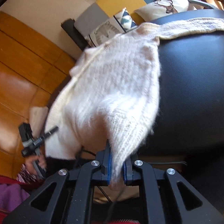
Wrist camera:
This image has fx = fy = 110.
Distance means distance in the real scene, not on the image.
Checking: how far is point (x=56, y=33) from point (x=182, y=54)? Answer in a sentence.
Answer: It's about 65.4 inches.
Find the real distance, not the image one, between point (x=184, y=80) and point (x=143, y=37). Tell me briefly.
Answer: Looks like 9.3 inches.
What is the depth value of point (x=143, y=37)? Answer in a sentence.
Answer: The camera is 10.8 inches from point (x=143, y=37).
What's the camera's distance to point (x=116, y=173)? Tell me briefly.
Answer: Somewhere near 3.1 inches.
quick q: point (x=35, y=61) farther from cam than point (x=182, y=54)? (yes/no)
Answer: yes
